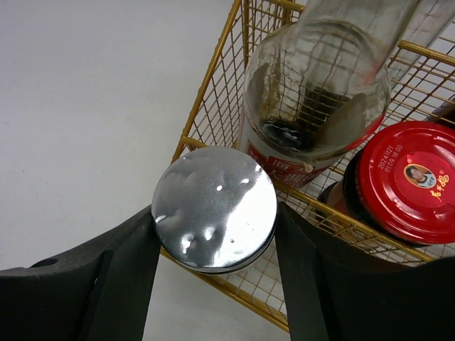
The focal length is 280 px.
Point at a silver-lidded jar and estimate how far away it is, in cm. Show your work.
Position in the image: (214, 204)
Endpoints: (200, 148), (230, 271)
Span in pixels = √((230 - 200)² + (271 - 148)²) = 127 px
Real span ≈ 5.5 cm
Distance = focal length × real span / span in pixels = 280 × 5.5 / 127 = 12.1 cm
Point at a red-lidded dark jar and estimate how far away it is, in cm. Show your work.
Position in the image: (397, 185)
Endpoints: (387, 128), (387, 233)
Span in pixels = 233 - 128 = 105 px
Real span ≈ 5.7 cm
Distance = focal length × real span / span in pixels = 280 × 5.7 / 105 = 15.2 cm
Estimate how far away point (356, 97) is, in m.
0.106
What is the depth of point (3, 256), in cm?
31.7
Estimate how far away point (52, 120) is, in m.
0.368
